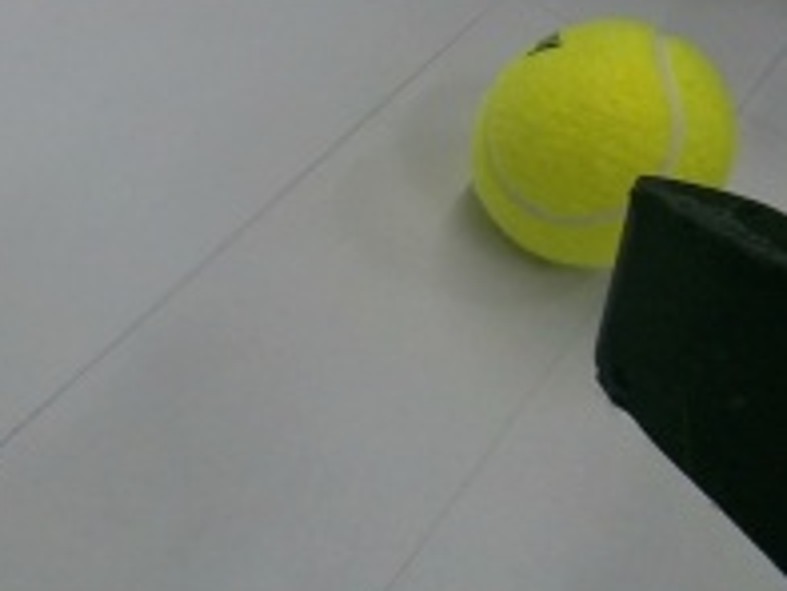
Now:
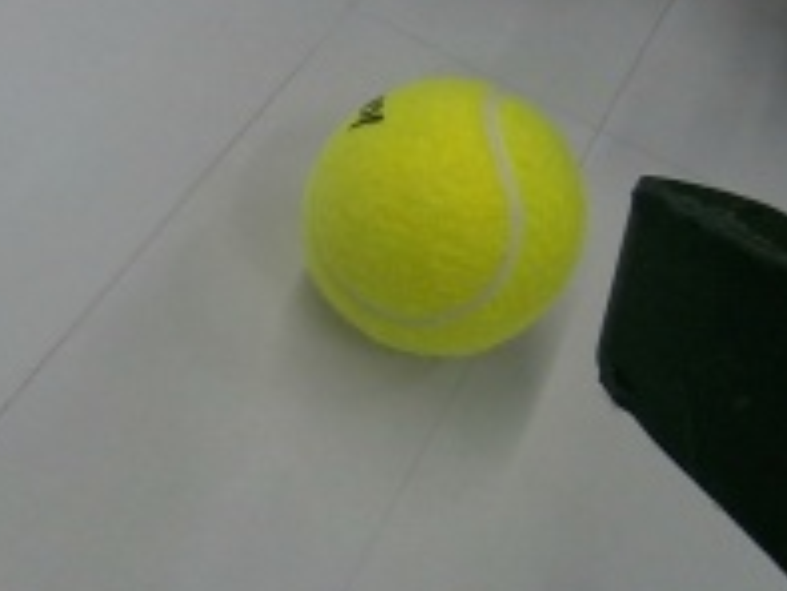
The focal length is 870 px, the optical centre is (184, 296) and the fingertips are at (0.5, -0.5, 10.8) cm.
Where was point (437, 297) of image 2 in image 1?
[598, 196]
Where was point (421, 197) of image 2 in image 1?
[594, 105]
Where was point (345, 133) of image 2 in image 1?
[522, 59]
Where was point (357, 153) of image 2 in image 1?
[535, 72]
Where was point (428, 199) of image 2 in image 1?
[600, 107]
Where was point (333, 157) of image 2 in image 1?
[511, 77]
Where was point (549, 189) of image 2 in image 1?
[709, 109]
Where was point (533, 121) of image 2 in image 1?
[697, 56]
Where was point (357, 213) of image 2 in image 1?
[533, 119]
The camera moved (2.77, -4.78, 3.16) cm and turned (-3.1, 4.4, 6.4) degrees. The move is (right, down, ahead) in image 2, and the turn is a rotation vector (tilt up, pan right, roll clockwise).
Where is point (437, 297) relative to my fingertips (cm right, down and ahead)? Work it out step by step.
Same point in image 1: (598, 196)
Lens distortion: small
Corrected for the turn = (598, 196) rotated by (3.1, -4.4, -6.4) degrees = (506, 111)
Shift in y = 111 - 297 = -186 px
Pixels from centre = 111 - 296 = -185 px
Depth = (focal length * move down - pixels from centre * move ahead) / shift = (870 * (-4.78) - (-185) * 3.16) / (-186) = (-4158.6 - (-584.6)) / (-186) = -3574 / (-186) = 19.2 cm
Right of the camera = (x - centre x) * depth / focal length = (437 - 184) * 19.2 / 870 = 5.6 cm
Down from the camera = (y - centre y) * depth / focal length = (297 - 296) * 19.2 / 870 = 0.0 cm
From the fingertips = (right, down, depth) - fingertips = (5.6, 0.0, 19.2) - (0.5, -0.5, 10.8) = (5.1, 0.5, 8.4) cm
Between the fingers? no
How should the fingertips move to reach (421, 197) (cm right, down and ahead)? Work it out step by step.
Same point in image 1: (594, 105)
Lens distortion: small
Corrected for the turn = (594, 105) rotated by (3.1, -4.4, -6.4) degrees = (495, 22)
Shift in y = 22 - 197 = -175 px
Pixels from centre = 22 - 296 = -274 px
Depth = (focal length * move down - pixels from centre * move ahead) / shift = (870 * (-4.78) - (-274) * 3.16) / (-175) = (-4158.6 - (-865.84)) / (-175) = -3292.76 / (-175) = 18.8 cm
Right of the camera = (x - centre x) * depth / focal length = (421 - 184) * 18.8 / 870 = 5.1 cm
Down from the camera = (y - centre y) * depth / focal length = (197 - 296) * 18.8 / 870 = -2.1 cm
From the fingertips = (right, down, depth) - fingertips = (5.1, -2.1, 18.8) - (0.5, -0.5, 10.8) = (4.6, -1.6, 8.0) cm
Between the fingers? no
